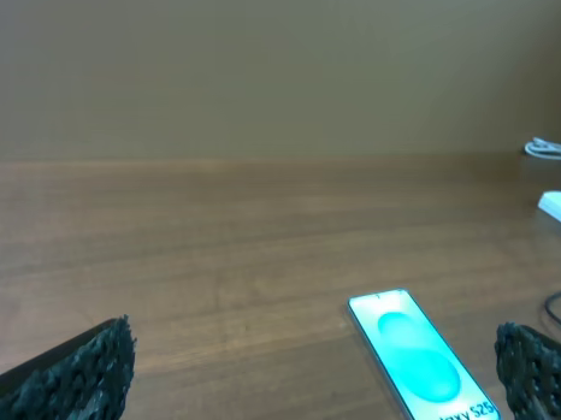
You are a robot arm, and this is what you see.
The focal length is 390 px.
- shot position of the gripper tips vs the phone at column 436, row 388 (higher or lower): higher
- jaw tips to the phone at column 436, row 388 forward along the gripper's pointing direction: 14.2 cm
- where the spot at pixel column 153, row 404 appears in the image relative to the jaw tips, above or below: below
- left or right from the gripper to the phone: right
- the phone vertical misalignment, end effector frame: 19.4 cm down
